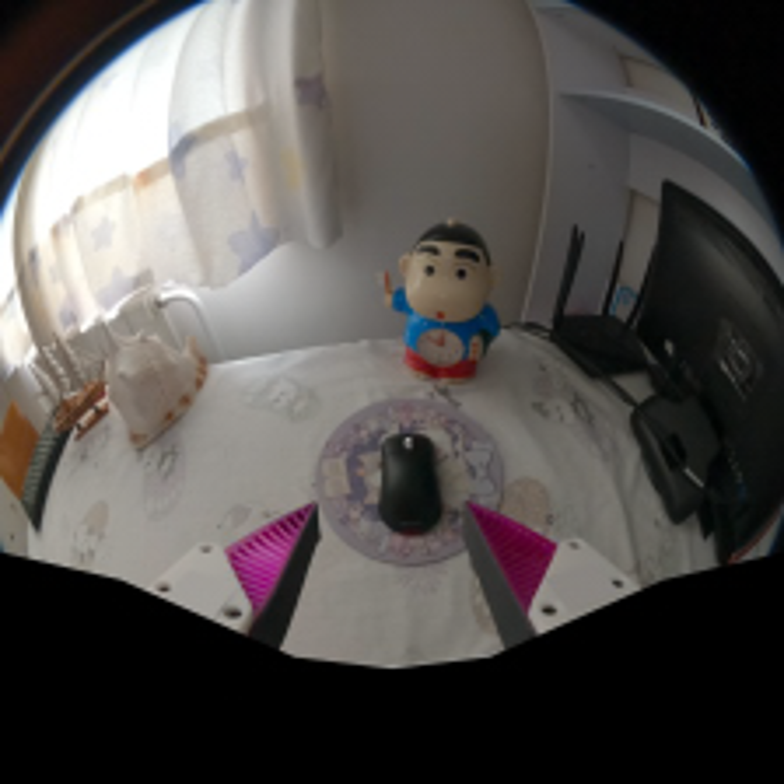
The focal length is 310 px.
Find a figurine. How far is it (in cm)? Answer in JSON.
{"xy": [449, 323], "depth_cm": 37.8}
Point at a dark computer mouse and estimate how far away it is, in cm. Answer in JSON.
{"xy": [411, 502], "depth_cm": 30.3}
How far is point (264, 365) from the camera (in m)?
0.491
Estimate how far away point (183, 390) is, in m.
0.427
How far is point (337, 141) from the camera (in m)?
0.425
